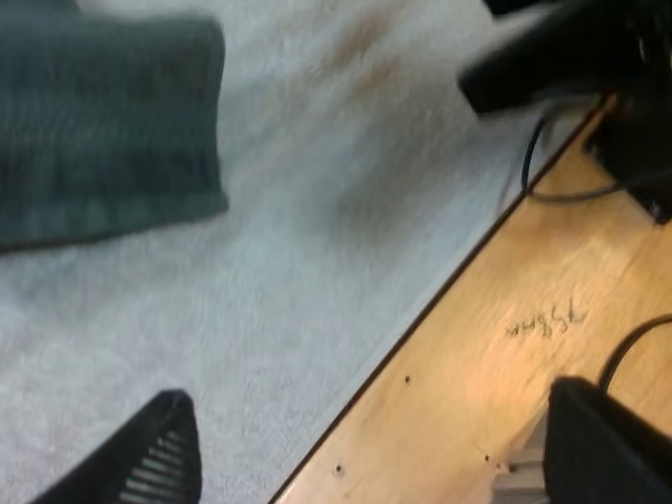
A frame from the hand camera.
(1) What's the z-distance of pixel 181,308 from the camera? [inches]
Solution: Roughly 14.5 inches.
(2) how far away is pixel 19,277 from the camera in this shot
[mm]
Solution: I'd estimate 345 millimeters.
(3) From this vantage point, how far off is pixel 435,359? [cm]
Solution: I'd say 41.3 centimeters.
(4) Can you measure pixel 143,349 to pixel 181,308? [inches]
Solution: Estimated: 1.2 inches.
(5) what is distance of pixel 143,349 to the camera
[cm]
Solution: Pixel 143,349 sits about 35.3 centimeters away.
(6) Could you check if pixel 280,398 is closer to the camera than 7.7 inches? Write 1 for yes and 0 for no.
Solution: 0
